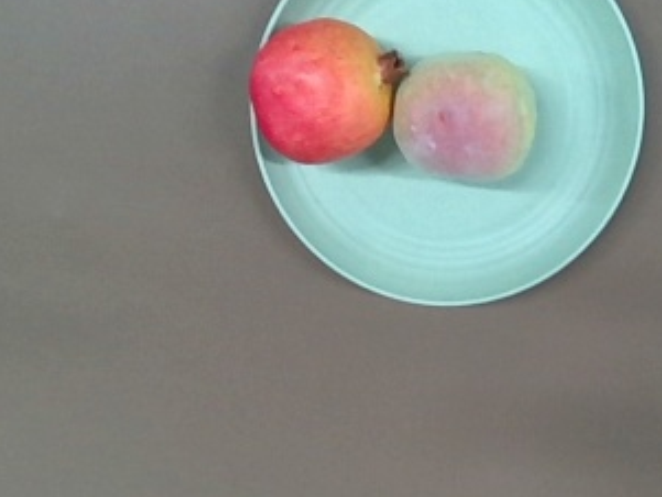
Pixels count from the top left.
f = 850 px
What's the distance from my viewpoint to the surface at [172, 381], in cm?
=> 58.7 cm
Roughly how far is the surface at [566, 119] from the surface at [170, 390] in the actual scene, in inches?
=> 12.4 in
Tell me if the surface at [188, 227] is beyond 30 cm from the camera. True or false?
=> true
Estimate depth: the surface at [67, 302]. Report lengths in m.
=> 0.587 m
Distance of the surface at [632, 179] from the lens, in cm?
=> 50.3 cm
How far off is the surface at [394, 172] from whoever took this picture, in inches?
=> 20.7 in
